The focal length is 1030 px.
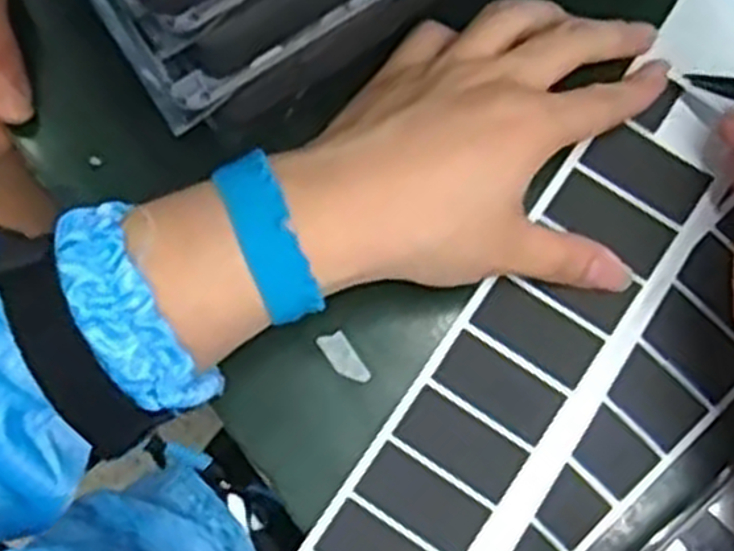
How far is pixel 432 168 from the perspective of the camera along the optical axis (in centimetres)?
35.3

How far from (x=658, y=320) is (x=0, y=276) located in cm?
24.5

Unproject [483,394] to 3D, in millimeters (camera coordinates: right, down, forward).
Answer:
(46, 47, 404)

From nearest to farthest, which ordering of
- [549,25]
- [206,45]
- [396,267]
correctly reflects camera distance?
[206,45] → [396,267] → [549,25]

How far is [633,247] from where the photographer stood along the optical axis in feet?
1.35

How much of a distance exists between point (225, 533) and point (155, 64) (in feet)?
0.93

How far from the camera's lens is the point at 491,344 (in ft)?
1.33

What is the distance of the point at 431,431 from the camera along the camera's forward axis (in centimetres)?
40.2

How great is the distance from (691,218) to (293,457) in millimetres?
186

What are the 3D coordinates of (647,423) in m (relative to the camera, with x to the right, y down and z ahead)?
(0.111, 0.058, 0.399)

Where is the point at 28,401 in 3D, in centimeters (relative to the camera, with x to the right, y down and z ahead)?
(-10.9, 4.1, 33.3)

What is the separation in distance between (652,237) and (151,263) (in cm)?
20.1

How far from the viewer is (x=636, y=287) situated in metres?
0.41

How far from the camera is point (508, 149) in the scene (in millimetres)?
366

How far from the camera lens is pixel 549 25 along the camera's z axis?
1.308 feet

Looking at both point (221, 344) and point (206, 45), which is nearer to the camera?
point (206, 45)

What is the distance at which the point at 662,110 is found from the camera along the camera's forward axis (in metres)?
0.42

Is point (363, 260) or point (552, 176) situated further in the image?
point (552, 176)

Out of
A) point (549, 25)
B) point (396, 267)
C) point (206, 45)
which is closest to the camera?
point (206, 45)

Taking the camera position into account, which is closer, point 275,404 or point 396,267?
point 396,267

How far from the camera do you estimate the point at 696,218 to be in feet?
1.35

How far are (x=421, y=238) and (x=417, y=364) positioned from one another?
0.07m

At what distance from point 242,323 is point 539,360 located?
0.12 metres
